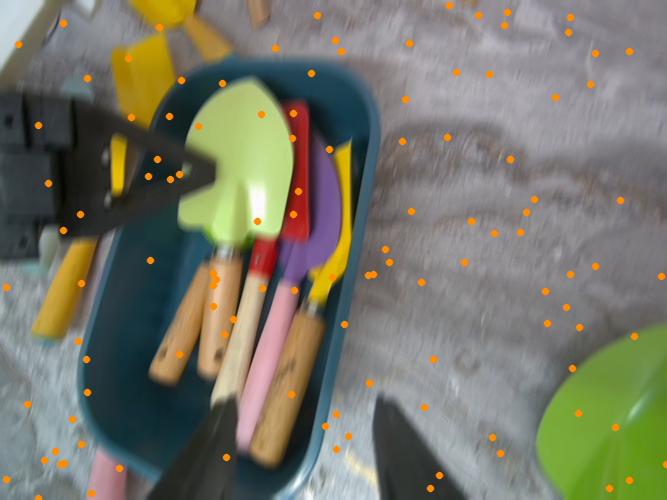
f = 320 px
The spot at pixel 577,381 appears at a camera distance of 19.3 centimetres.
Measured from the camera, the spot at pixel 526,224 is 22.0 centimetres away.
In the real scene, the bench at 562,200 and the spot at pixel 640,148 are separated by 5.3 centimetres, point to point.
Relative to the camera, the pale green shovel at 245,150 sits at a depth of 20.8 centimetres.
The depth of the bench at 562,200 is 21.7 centimetres.
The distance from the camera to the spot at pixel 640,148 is 21.4 centimetres.
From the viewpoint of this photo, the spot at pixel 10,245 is 12.3 centimetres away.
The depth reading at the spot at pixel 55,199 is 13.2 centimetres.
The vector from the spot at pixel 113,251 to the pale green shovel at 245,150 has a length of 11.0 centimetres.
